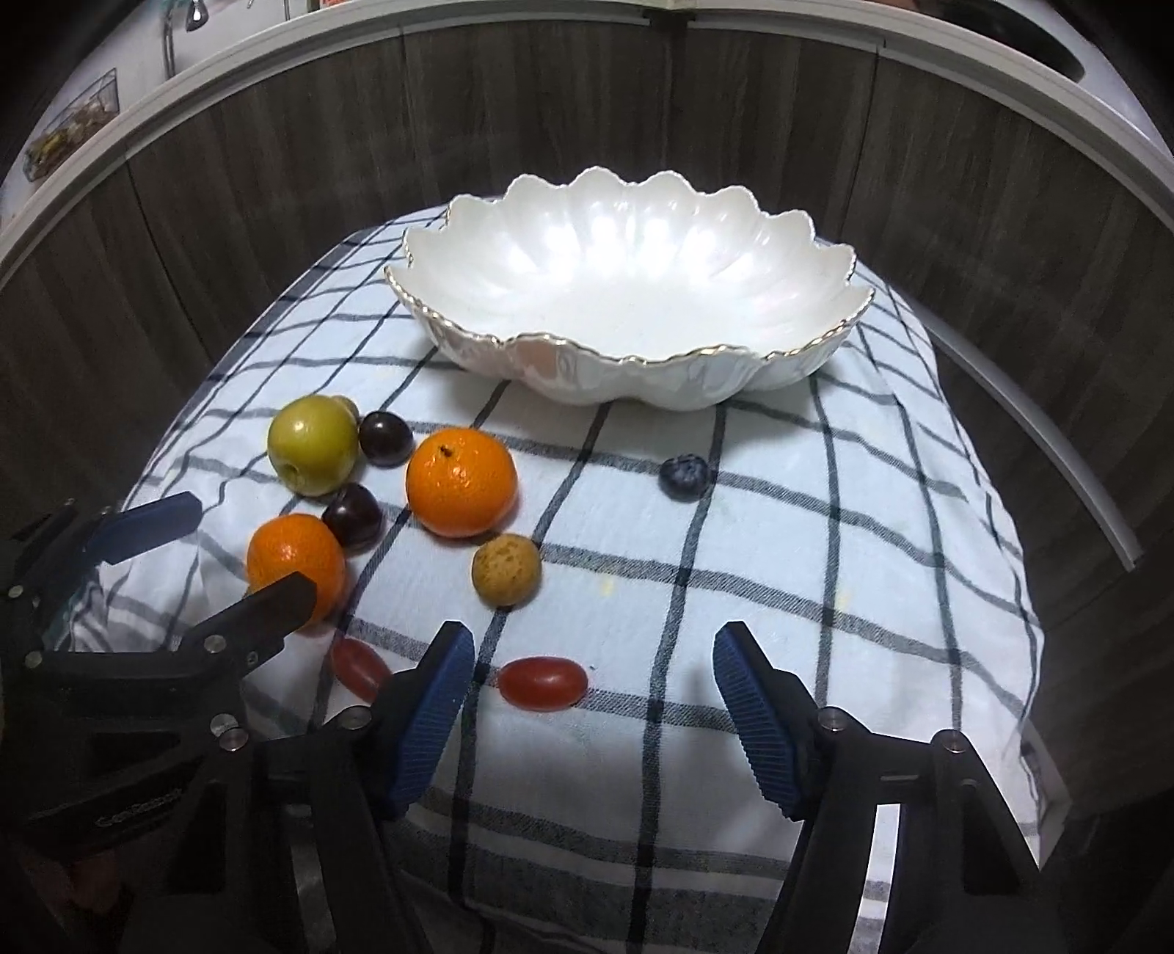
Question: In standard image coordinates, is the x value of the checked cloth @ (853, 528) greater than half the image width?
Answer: Yes

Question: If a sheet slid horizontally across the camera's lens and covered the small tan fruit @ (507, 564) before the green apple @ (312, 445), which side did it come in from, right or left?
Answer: Right

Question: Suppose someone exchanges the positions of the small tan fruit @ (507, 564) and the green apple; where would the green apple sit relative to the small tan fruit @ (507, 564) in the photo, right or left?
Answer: Right

